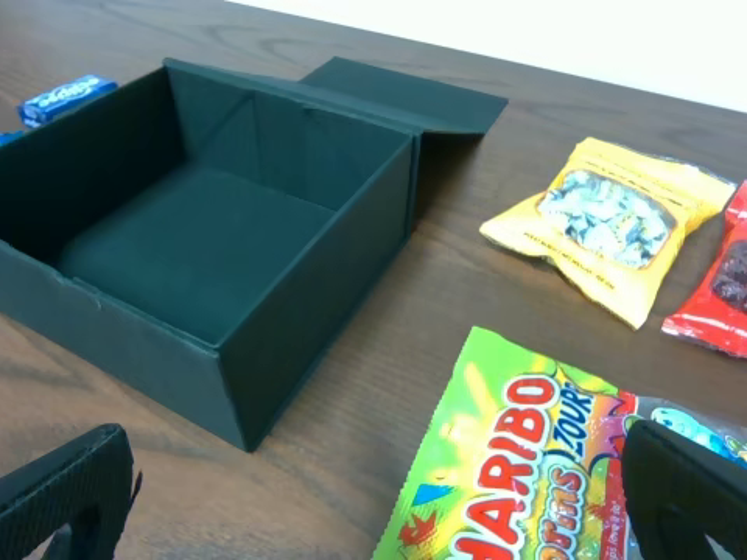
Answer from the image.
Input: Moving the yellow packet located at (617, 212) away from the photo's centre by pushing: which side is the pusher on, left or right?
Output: left
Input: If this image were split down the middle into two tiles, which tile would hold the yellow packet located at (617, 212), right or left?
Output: right
